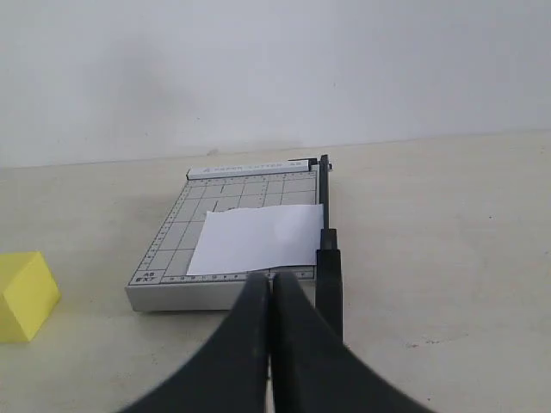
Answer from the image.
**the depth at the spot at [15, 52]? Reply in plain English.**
68.1 centimetres, roughly.

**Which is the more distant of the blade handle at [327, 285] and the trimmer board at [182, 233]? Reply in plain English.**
I think the trimmer board.

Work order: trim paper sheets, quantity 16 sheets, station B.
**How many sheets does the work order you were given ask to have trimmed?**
The work order asks for 16 sheets to be trimmed.

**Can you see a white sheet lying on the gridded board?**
Yes, a white sheet is lying on the gridded board.

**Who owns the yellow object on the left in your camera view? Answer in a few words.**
Can't tell from the photo.

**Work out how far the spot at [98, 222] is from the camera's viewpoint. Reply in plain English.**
Close to 57.8 centimetres.

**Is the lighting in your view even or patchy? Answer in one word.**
Even

